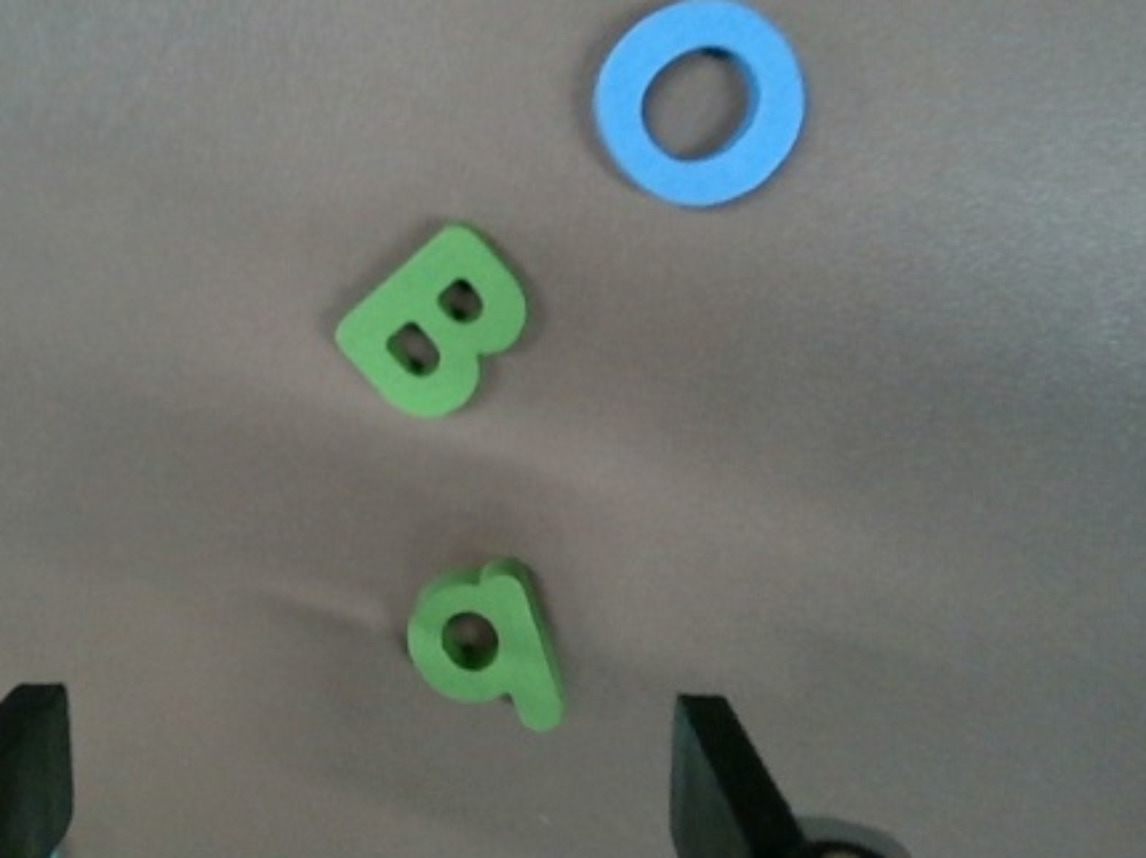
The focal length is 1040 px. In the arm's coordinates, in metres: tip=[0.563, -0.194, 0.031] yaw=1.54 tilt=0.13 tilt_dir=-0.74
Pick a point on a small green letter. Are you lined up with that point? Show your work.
Small green letter: at (478, 640)
Going straight down, the gripper lands at: (400, 637)
Gap right in the image ≈ 0.016 m
Gap up in the image ≈ 0.000 m
Image right, in the arm's axes = (cos(yaw), sin(yaw)) = (cos(1.54), sin(1.54)) = (0.031, 1.000)
Image up, in the arm's axes = (-sin(yaw), cos(yaw)) = (-1.000, 0.031)
Move = gap right × image right + gap up × image up = 0.016 × (0.031, 1.000) + 0.000 × (-1.000, 0.031) = (0.000, 0.016) m
Target = tip + move = (0.563, -0.194) + (0.000, 0.016) = (0.563, -0.178) m
Length of the move = √(0.000² + 0.016²) = 0.016 m
Lined up (within 0.02 m)? 0.016 < 0.02, so yes
